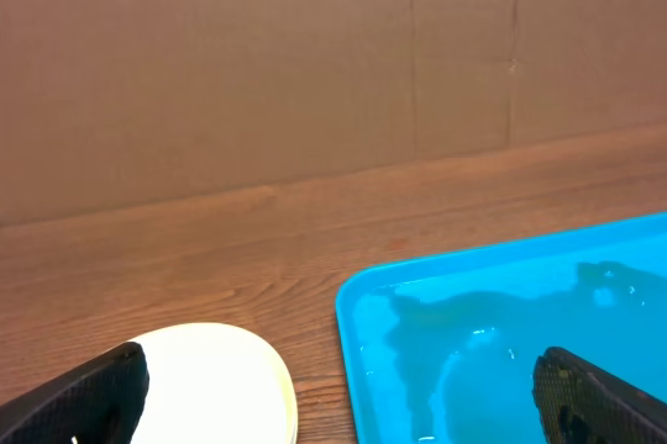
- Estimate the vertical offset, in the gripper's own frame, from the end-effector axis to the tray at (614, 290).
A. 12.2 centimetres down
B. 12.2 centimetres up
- A
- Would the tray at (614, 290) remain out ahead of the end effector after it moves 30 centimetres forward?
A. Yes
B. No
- B
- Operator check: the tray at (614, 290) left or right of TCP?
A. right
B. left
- A
